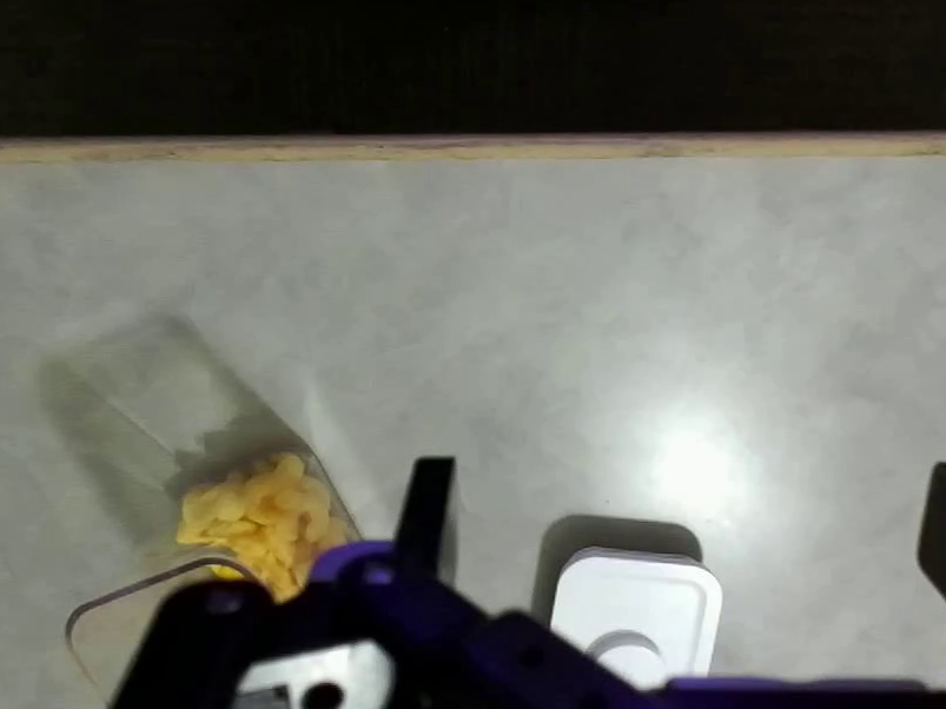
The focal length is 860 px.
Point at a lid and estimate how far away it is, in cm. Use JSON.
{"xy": [660, 595], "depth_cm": 54.7}
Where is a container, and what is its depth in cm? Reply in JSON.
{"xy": [137, 583], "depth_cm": 55.0}
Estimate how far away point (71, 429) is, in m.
0.54
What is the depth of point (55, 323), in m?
0.51
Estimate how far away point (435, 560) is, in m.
0.13
